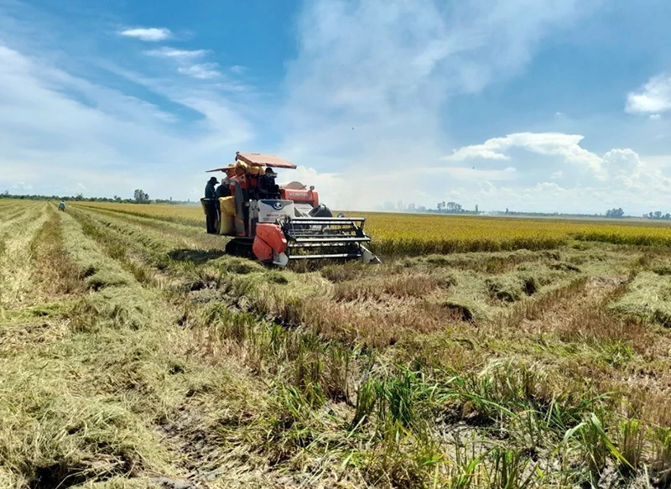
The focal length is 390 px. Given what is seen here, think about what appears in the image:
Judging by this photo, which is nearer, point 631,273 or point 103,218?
point 631,273

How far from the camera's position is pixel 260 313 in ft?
19.3

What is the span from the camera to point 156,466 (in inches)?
93.2

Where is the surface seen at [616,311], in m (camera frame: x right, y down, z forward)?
(4.38, 1.04, 6.04)

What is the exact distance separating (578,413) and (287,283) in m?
5.46

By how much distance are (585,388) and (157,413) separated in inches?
134

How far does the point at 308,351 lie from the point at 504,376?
174 cm

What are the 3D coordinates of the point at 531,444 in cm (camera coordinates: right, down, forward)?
(125, 127, 247)

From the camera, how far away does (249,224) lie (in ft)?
33.3

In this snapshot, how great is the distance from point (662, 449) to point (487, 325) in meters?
3.02

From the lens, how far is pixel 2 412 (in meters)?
2.63

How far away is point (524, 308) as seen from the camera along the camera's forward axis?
6293 mm

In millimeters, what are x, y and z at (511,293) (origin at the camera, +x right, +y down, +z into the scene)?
(3316, 934, 7324)

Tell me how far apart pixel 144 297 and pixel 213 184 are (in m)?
6.00

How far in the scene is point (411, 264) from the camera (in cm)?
1045

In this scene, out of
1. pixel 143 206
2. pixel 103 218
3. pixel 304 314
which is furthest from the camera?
pixel 143 206

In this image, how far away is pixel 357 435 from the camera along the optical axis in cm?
255

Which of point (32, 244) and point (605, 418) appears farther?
point (32, 244)

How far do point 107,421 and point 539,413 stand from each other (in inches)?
116

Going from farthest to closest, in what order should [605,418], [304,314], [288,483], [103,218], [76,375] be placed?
[103,218] > [304,314] > [76,375] > [605,418] > [288,483]

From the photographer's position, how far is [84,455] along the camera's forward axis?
2.29 meters

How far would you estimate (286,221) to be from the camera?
9672 mm
